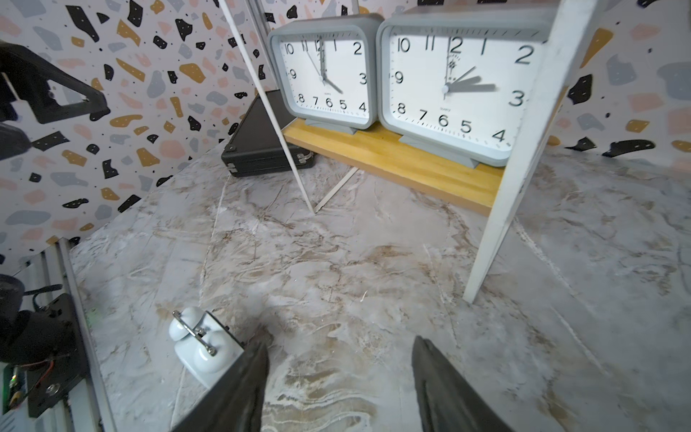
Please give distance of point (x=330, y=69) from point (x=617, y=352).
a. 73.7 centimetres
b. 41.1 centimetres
b
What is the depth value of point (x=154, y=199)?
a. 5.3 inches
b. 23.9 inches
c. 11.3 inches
b
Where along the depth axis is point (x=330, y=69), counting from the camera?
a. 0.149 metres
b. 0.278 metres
b
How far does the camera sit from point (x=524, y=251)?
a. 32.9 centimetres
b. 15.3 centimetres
a
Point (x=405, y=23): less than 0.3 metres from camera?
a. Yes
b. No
a
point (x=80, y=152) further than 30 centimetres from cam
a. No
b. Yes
b
